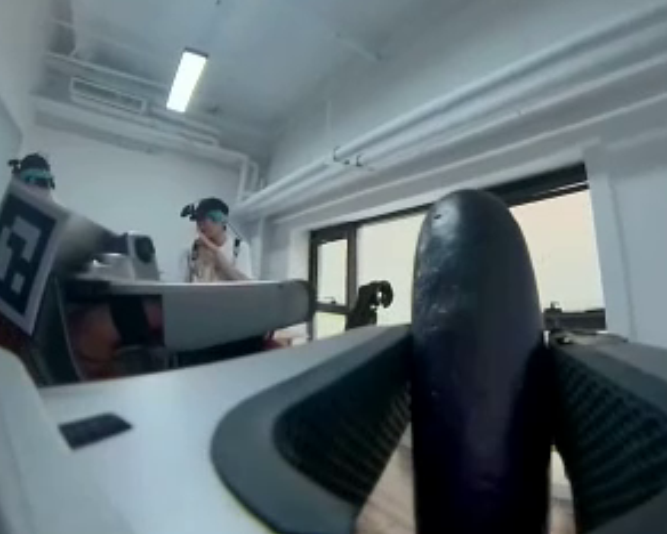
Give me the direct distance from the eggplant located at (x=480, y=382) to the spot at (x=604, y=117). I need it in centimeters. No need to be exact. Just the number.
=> 180
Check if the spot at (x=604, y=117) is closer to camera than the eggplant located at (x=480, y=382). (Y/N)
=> N
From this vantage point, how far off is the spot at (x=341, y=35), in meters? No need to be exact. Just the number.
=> 2.49
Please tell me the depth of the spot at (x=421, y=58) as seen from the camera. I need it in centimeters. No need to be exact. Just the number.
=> 220
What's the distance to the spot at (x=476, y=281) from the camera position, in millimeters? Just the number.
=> 92
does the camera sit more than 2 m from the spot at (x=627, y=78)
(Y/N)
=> N
